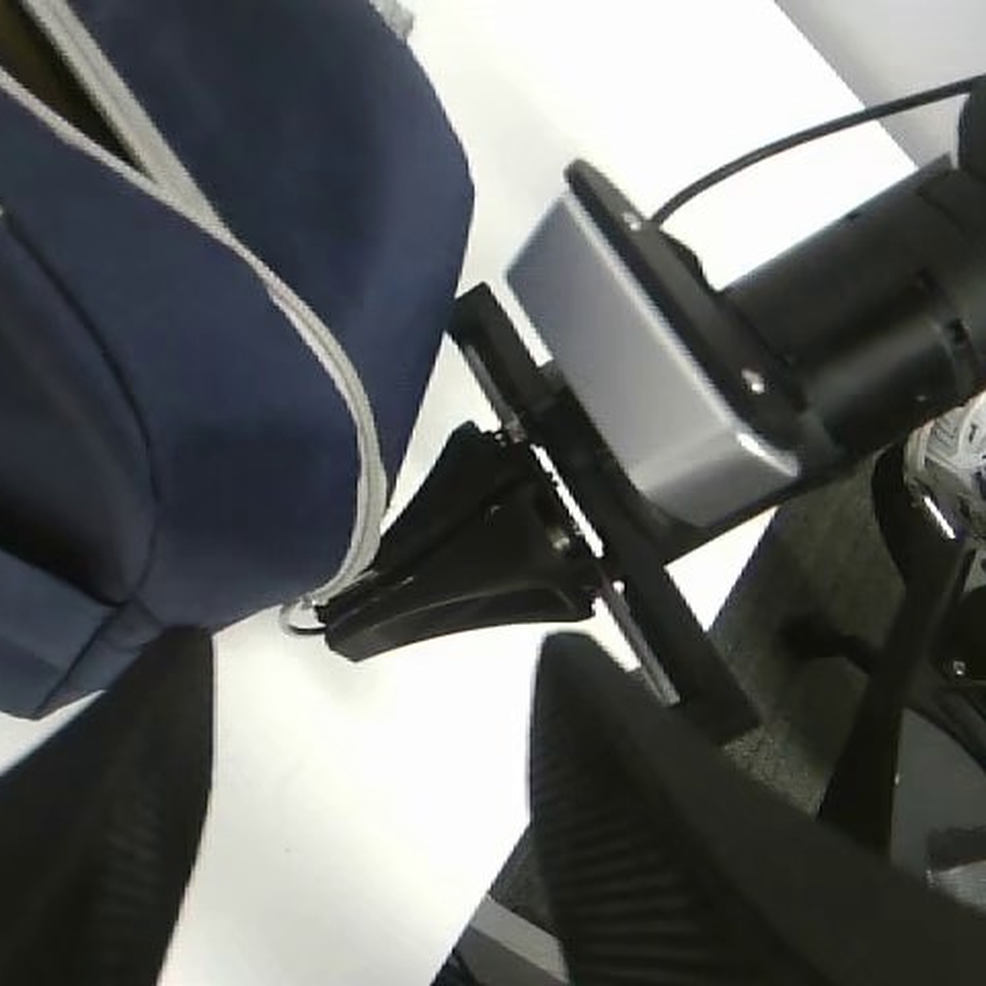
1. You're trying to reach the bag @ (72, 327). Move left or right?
left
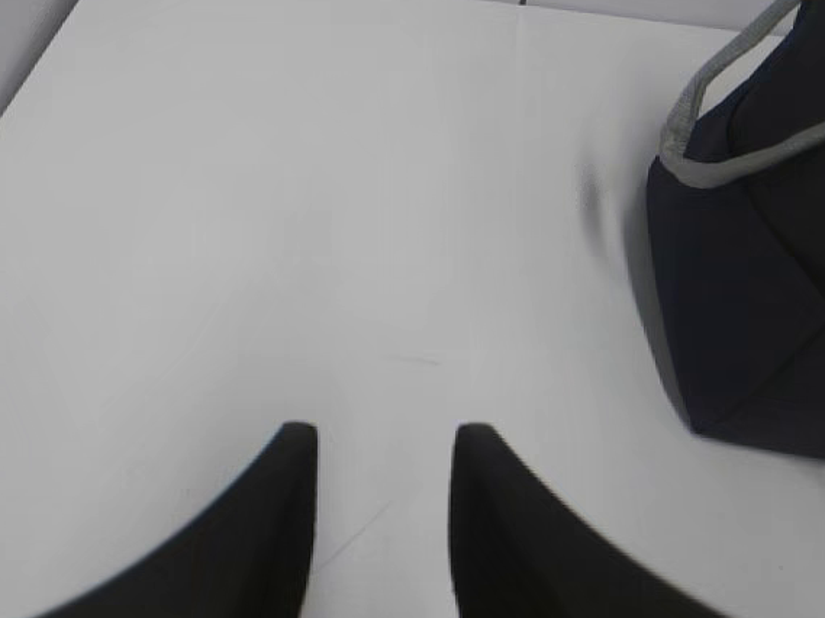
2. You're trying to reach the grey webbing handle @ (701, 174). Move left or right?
right
